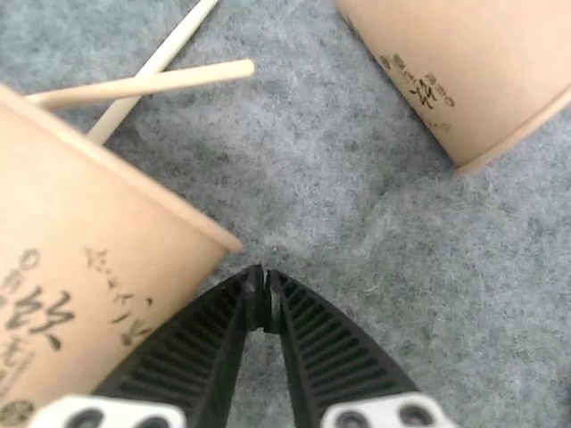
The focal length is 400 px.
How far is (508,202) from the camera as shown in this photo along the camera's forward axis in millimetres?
170

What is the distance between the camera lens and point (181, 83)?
12.2 cm

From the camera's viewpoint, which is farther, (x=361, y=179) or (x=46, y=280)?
(x=361, y=179)

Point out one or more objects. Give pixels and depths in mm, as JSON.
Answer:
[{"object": "paper cup", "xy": [81, 259], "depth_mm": 75}]

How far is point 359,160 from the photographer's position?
0.159 metres

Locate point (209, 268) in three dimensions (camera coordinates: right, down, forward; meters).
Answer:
(-0.018, 0.014, 0.098)

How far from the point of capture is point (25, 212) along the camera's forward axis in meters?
0.070

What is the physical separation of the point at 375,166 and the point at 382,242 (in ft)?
0.099

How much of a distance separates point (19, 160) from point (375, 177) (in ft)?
0.398

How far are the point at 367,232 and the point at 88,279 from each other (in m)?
0.104

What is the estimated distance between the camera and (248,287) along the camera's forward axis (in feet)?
0.377

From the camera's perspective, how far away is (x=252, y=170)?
14.9cm

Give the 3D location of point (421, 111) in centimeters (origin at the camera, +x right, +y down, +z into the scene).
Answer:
(4.9, -3.5, 14.4)

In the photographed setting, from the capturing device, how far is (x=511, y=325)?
0.161 metres

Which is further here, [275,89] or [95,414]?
[275,89]

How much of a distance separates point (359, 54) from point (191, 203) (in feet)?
0.301

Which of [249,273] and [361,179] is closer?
[249,273]

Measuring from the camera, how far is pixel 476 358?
15.6 centimetres
